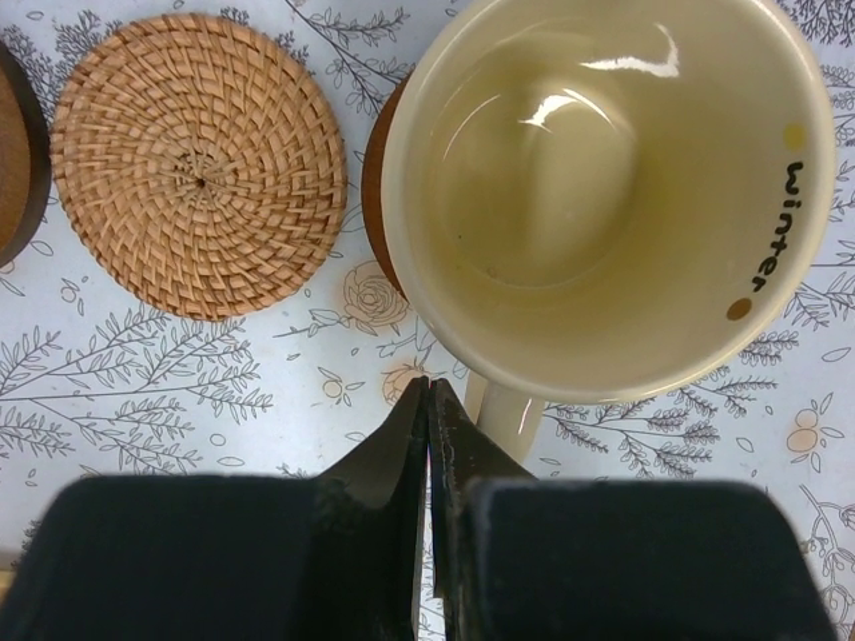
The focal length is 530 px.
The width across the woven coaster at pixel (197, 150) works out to 10.5 centimetres.
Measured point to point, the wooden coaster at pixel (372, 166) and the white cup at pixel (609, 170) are 7.9 centimetres apart.
